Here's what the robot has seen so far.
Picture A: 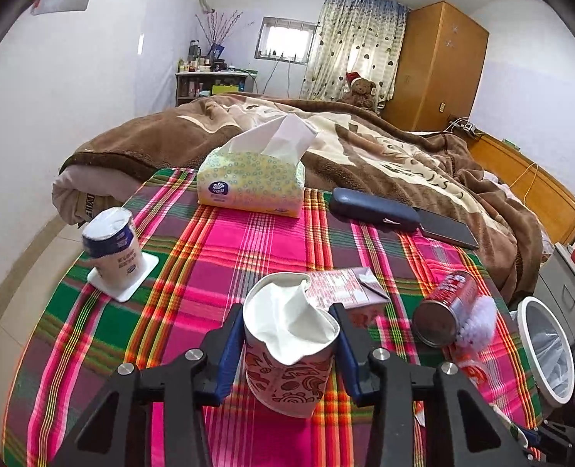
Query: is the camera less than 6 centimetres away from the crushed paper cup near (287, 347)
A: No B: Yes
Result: A
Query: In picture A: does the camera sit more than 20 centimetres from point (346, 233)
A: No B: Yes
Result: B
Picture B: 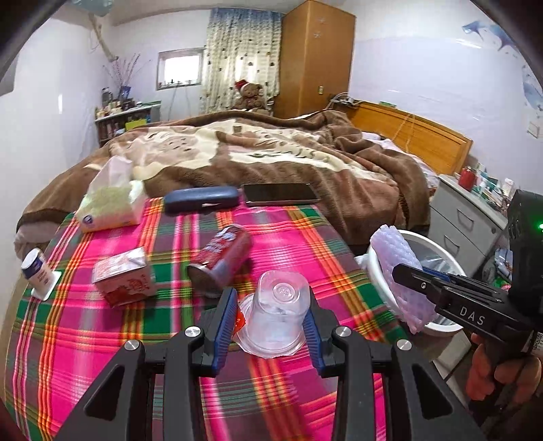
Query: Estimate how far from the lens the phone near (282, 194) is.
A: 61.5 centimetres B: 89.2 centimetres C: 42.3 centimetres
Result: C
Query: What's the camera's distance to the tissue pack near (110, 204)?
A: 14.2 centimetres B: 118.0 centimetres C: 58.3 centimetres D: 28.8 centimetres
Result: D
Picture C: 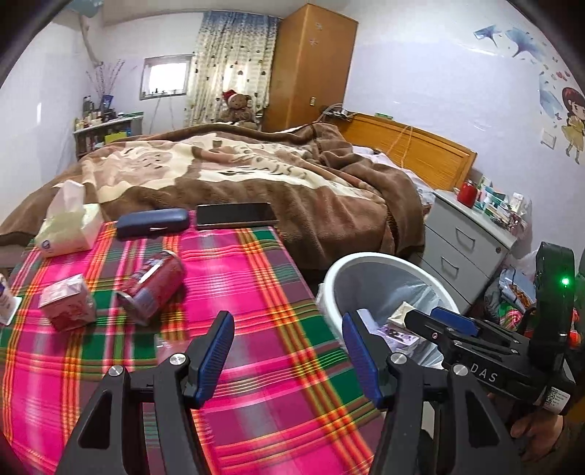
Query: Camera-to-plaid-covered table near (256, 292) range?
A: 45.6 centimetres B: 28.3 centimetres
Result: B
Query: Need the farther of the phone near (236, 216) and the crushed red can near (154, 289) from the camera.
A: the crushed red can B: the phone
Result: B
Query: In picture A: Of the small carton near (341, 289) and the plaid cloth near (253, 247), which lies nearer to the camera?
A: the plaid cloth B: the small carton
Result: B
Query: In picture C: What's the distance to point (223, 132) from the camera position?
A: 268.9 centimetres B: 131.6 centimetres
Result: B
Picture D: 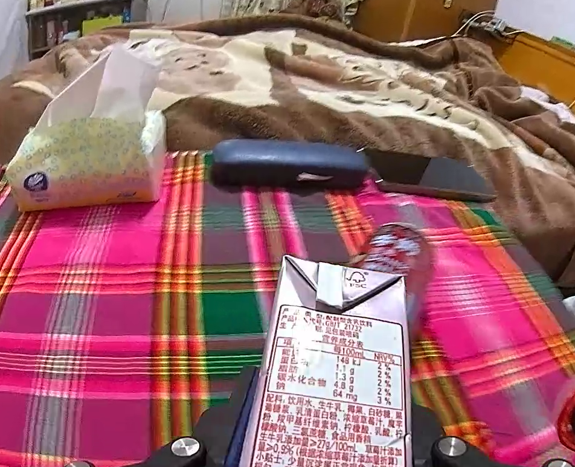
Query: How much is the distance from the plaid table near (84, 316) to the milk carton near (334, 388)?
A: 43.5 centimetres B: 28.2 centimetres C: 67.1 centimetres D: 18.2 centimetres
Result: D
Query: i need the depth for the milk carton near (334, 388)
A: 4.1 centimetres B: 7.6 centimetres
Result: B
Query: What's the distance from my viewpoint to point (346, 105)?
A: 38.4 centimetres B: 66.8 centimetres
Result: B
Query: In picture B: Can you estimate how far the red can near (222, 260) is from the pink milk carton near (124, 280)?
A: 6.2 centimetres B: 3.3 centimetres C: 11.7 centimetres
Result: C
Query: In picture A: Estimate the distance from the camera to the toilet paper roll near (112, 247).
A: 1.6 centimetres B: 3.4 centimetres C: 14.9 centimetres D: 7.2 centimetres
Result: C
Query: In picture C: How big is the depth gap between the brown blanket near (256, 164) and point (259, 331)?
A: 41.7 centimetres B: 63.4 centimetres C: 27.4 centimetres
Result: B
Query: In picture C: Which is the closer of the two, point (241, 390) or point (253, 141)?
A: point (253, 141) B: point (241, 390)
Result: B
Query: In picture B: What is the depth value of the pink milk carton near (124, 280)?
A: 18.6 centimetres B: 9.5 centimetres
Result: A
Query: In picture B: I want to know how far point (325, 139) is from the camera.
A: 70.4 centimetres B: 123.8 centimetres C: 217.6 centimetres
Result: B
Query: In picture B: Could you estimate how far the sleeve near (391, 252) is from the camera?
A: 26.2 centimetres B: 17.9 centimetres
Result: B
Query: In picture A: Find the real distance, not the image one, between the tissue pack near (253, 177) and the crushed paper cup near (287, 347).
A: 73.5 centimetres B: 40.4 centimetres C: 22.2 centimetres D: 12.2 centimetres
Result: C
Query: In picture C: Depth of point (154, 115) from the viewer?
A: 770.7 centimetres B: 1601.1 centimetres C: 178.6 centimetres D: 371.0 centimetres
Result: C
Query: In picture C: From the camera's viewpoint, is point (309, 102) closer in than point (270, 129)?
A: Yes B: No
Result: A
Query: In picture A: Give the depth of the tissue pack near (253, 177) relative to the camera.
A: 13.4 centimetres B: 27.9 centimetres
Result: B
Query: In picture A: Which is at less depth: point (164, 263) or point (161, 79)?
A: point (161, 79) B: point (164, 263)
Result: B
